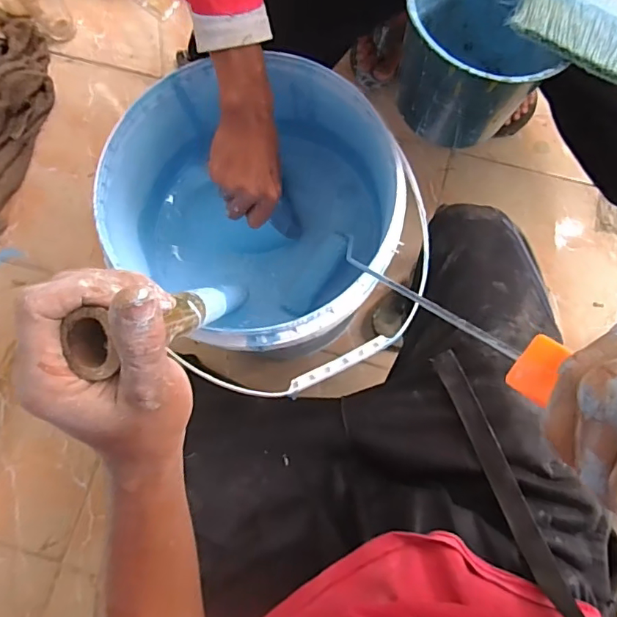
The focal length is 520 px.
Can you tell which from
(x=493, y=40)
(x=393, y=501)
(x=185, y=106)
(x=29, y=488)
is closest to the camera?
(x=493, y=40)

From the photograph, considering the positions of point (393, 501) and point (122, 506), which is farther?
point (393, 501)

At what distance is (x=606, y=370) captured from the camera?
134 millimetres

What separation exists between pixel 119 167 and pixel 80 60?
555 mm

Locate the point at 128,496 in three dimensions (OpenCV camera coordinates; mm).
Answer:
(-101, 106, 309)

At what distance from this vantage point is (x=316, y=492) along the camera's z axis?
0.58m

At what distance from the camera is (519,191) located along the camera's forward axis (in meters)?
0.88

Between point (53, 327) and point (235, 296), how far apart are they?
1.249ft

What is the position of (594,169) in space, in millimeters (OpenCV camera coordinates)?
(382, -186, 654)

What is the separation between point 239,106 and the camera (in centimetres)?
51.4

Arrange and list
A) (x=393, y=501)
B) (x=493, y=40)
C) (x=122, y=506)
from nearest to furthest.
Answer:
1. (x=122, y=506)
2. (x=493, y=40)
3. (x=393, y=501)

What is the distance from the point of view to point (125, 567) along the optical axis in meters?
0.32

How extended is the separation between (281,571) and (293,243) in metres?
0.36

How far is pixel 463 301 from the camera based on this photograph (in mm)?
564

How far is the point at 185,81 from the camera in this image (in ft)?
1.81

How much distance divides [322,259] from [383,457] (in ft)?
0.78

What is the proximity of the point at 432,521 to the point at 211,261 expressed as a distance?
1.250 feet

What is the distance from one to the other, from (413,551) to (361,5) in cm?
69.6

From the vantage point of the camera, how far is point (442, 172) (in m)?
0.89

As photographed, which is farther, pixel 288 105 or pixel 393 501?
pixel 288 105

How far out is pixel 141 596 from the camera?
320 millimetres

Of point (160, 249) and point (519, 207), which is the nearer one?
point (160, 249)

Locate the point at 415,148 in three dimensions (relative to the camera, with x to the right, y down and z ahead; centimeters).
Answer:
(19.2, -28.5, 88.4)
